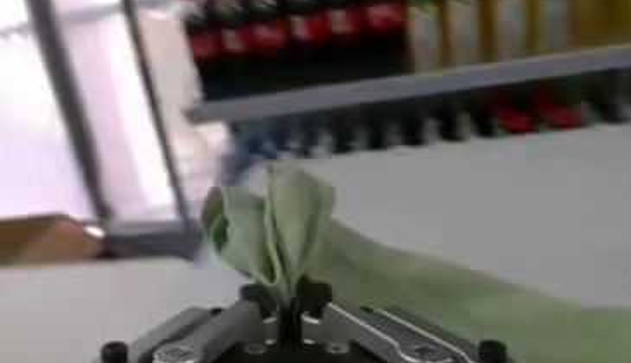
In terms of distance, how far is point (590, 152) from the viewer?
508mm

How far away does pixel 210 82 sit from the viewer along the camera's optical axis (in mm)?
1130

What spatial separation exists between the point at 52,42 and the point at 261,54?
41.95 inches

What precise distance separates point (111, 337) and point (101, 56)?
1.65 m

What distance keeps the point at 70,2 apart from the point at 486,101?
132.9 cm

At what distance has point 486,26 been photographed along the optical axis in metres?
1.05

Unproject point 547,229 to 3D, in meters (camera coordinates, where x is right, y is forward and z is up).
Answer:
(0.159, 0.419, -0.032)

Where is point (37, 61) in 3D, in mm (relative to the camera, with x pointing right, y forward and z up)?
(-961, 1855, 413)

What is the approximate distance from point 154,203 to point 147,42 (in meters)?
0.62

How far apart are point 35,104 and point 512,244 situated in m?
1.92

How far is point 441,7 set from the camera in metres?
1.04

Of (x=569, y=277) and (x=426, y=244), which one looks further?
(x=426, y=244)

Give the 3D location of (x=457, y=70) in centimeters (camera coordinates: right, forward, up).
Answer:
(25.0, 104.7, 20.0)

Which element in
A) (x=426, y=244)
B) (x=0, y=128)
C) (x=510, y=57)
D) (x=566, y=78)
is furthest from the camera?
(x=0, y=128)

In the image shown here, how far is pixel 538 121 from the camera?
3.713ft

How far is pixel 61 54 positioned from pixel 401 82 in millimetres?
1280

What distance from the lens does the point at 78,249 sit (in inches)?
75.01

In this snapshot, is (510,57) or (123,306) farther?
(510,57)

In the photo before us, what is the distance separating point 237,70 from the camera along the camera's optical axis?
1112 mm

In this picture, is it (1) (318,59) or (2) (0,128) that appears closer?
(1) (318,59)

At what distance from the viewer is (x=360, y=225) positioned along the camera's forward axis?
0.46 metres

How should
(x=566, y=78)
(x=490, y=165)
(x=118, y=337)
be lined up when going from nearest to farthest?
(x=118, y=337) < (x=490, y=165) < (x=566, y=78)

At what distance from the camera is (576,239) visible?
1.317 ft
